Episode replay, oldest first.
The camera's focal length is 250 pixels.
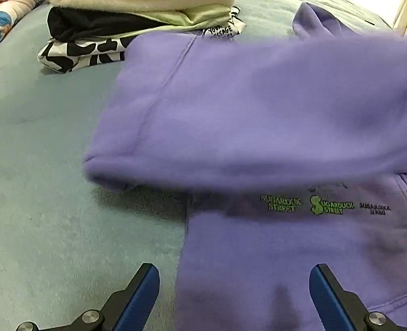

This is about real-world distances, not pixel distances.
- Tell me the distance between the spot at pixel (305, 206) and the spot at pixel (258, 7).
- ~496 millimeters
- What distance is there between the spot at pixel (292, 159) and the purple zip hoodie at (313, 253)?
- ~80 millimeters
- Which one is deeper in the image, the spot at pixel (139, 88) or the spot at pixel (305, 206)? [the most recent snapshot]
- the spot at pixel (305, 206)
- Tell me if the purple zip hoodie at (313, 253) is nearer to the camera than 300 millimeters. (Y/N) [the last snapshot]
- Y
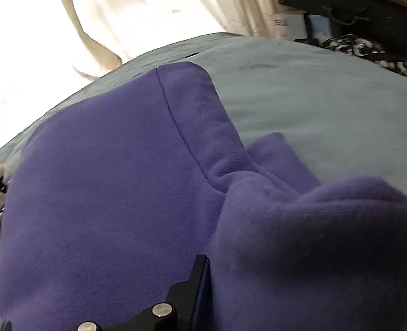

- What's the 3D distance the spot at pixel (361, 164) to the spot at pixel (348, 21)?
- ~734 millimeters
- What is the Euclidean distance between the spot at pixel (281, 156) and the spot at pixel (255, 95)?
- ~193 millimeters
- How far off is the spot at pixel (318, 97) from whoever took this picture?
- ~309 millimeters
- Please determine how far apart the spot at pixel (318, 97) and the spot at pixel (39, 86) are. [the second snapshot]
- ~1159 millimeters
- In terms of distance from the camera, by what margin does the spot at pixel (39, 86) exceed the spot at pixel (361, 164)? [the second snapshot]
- ~751 millimeters
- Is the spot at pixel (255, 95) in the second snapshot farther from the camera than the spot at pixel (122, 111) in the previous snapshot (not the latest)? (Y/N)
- Y
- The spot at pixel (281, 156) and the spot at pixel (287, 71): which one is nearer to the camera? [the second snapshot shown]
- the spot at pixel (281, 156)
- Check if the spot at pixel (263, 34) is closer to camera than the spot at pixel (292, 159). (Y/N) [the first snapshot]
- N
